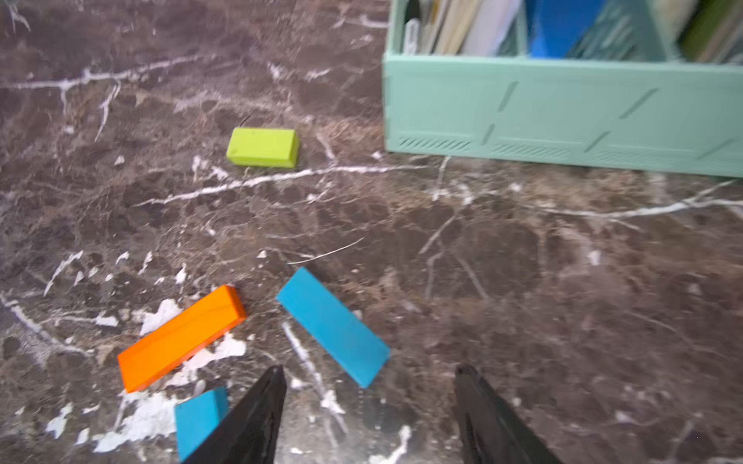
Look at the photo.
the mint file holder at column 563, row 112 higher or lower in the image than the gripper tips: Higher
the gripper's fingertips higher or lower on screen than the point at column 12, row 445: Higher
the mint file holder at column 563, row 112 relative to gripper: Right 13 centimetres, up 8 centimetres, forward 13 centimetres
